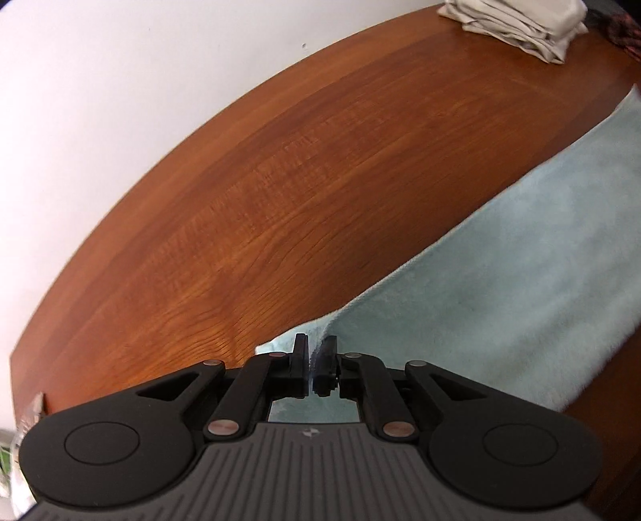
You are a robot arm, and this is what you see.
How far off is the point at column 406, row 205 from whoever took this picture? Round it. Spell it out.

nine inches

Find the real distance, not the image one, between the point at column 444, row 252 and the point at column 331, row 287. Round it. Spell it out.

three inches

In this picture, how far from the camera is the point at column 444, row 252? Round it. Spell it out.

eight inches

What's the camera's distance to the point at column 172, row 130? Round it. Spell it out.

fourteen inches

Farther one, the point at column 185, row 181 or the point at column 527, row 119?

the point at column 185, row 181

